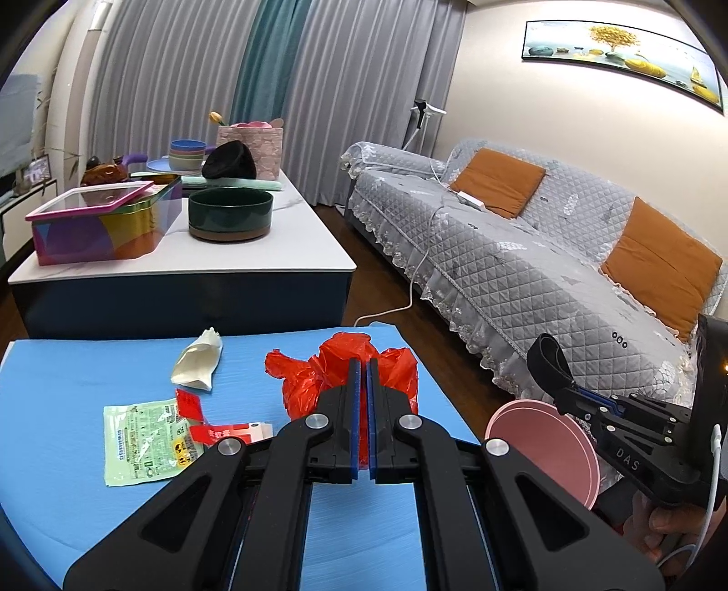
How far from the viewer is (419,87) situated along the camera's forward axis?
1.924m

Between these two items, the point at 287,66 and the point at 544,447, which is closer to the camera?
the point at 544,447

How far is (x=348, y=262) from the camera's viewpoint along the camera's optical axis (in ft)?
1.328

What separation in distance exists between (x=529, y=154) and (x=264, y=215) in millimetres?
1573

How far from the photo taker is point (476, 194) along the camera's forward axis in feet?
4.558

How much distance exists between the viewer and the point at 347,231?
1.816 metres

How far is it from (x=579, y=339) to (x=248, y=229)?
727mm

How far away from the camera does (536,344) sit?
0.204 metres

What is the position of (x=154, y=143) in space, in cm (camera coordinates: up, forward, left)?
(110.6, 136.8, 151.6)

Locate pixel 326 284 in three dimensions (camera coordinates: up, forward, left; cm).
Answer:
(1.6, 38.8, 5.2)

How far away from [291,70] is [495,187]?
1630mm

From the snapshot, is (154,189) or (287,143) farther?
(287,143)

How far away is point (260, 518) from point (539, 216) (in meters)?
1.578

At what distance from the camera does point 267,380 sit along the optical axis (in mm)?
312

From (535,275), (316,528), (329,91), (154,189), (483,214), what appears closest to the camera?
(316,528)

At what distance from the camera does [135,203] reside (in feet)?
0.876

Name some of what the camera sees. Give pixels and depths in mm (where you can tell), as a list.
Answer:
- red-and-white carton (228, 430)
- green wrapper (141, 437)
- blue bench (68, 387)
- red plastic bag (342, 363)
- crumpled paper (198, 364): 273 mm

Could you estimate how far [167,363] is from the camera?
28.3 cm
